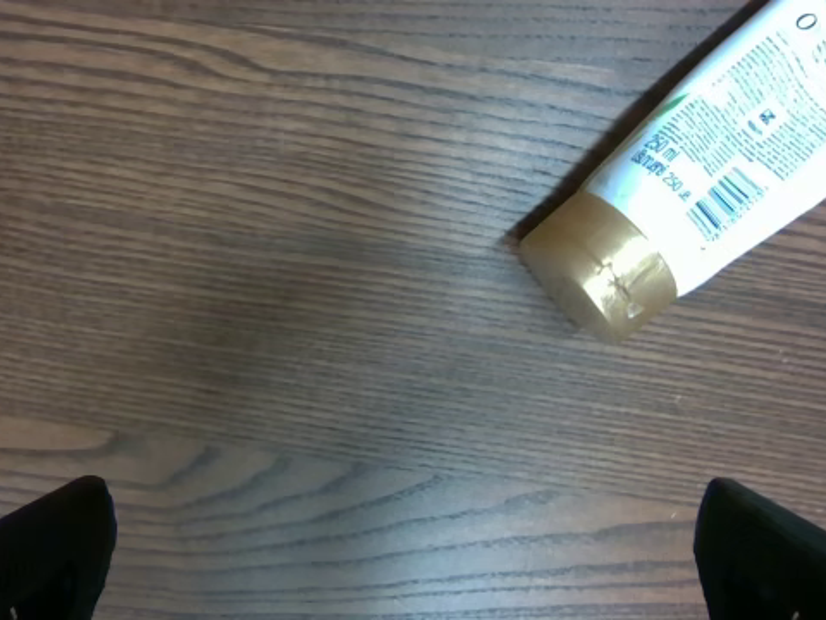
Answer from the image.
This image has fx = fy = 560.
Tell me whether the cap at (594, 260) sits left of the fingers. no
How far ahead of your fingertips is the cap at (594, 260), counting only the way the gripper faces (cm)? 8.7
